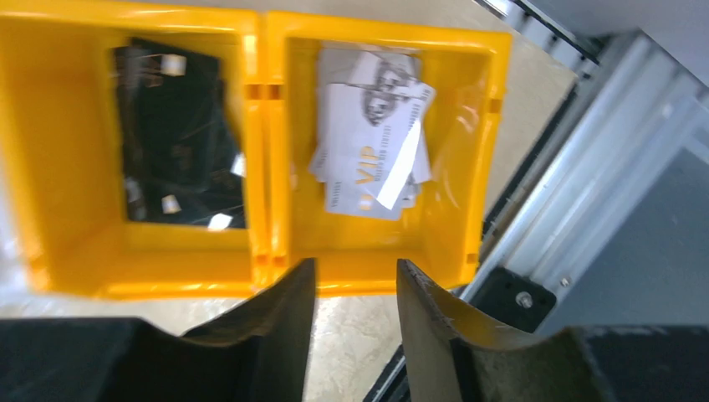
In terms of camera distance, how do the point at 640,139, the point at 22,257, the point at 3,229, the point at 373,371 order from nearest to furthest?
the point at 22,257
the point at 3,229
the point at 640,139
the point at 373,371

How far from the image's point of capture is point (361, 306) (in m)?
0.314

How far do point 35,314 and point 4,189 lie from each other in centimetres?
16.3

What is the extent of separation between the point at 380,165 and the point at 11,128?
19.2 cm

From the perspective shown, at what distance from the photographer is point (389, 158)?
0.248m

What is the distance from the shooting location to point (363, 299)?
311mm

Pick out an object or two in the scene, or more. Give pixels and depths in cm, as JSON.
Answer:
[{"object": "credit cards", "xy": [367, 159], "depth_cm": 24.7}]

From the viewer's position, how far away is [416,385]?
96mm

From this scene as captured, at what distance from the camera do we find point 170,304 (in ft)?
0.947

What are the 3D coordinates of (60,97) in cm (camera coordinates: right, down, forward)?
(-15.8, -5.7, 18.8)

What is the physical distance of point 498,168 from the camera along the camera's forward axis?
28.7cm

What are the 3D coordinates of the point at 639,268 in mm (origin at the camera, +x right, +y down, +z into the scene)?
(254, 57, 328)

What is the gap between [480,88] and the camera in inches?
7.48

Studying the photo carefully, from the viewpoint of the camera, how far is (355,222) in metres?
0.281

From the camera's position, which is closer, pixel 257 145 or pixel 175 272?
pixel 257 145

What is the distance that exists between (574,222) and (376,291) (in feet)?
0.597

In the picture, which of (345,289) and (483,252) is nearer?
(345,289)
